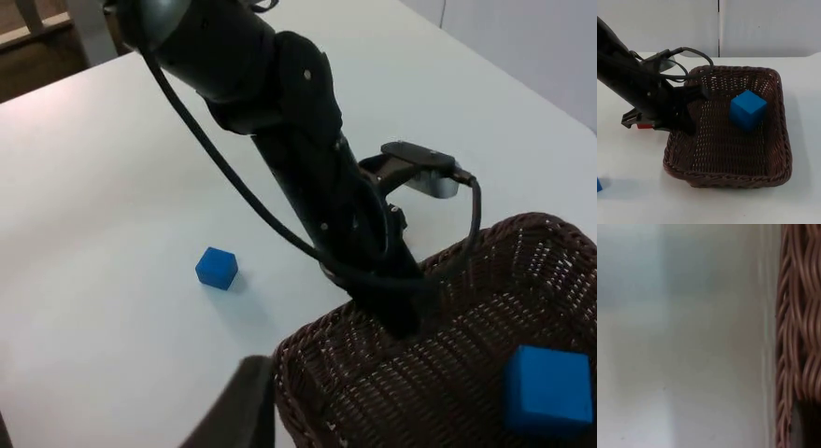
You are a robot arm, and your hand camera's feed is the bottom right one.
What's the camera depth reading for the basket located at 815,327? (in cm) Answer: 9
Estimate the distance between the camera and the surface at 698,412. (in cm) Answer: 15
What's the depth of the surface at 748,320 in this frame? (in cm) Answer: 15
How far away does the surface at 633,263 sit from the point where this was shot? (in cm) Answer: 13
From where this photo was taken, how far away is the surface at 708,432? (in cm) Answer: 15
